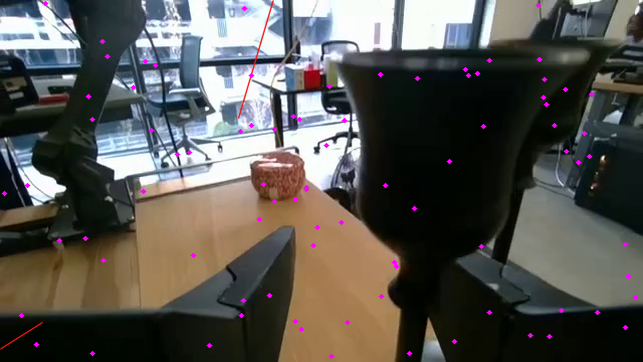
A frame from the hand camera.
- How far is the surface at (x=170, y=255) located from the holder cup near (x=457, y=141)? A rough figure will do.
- 0.3m.
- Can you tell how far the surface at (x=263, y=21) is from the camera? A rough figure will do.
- 3.4m.
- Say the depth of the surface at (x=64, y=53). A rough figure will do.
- 2.7m.
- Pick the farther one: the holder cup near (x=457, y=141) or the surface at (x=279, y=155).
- The surface at (x=279, y=155).
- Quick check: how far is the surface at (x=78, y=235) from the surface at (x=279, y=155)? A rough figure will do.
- 0.4m.
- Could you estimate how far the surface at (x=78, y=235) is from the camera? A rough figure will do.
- 0.5m.
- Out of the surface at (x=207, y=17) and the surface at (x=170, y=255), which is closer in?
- The surface at (x=170, y=255).
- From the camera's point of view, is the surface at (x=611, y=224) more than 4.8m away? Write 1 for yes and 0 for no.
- 0
